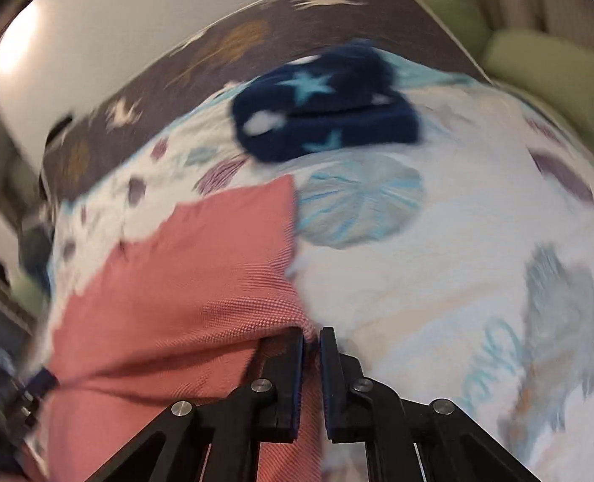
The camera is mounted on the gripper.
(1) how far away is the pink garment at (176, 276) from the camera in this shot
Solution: 19.3 cm
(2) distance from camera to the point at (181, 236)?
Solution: 24.4 cm
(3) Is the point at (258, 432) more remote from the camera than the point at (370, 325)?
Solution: no
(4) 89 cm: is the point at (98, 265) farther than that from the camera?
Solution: no
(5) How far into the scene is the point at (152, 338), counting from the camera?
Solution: 15.7 cm
